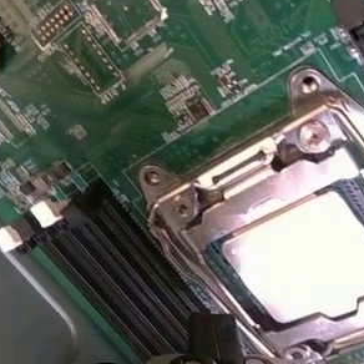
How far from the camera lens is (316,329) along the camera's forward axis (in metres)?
0.17

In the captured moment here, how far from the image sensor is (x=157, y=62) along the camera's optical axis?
142mm

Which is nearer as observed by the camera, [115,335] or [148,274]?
[148,274]

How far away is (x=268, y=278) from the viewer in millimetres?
159

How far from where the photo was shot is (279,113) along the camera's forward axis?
0.14 metres

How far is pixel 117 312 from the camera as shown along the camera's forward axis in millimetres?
185

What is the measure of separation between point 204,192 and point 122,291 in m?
0.05

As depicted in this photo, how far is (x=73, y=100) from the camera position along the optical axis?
153 mm

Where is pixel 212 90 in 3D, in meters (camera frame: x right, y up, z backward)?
(0.009, 0.026, -0.142)

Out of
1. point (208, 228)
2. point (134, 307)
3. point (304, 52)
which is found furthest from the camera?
point (134, 307)

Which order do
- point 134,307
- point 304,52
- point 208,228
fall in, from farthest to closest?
point 134,307, point 208,228, point 304,52

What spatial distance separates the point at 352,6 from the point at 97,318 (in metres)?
0.14

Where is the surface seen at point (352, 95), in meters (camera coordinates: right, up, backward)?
(0.046, 0.023, -0.134)

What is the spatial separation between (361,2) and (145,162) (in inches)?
3.11

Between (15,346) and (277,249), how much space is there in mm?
94

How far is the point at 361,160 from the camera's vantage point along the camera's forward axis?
0.452ft

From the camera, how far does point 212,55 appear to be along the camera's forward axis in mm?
137

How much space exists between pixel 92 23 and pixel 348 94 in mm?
74

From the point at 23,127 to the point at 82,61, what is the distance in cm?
3.3

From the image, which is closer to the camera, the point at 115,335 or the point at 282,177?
the point at 282,177

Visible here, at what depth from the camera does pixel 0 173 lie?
17.2 centimetres

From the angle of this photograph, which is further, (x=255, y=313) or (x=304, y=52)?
(x=255, y=313)

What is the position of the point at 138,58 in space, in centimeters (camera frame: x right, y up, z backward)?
(-1.2, 3.6, -14.2)
